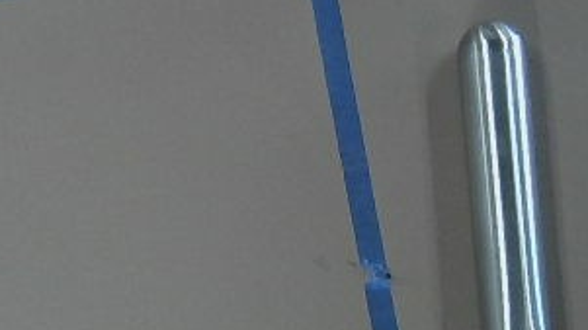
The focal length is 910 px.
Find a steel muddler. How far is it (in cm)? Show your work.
Pixel: (522, 305)
Edges: (483, 312), (551, 306)
Apparent size = sqrt((551 - 483)**2 + (312 - 306)**2) = 68 px
True size ~ 2.5 cm
Depth = focal length * true size / apparent size = 910 * 2.5 / 68 = 33.5 cm
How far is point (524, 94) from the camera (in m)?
0.332
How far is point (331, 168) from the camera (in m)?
0.348
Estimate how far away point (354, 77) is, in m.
0.345
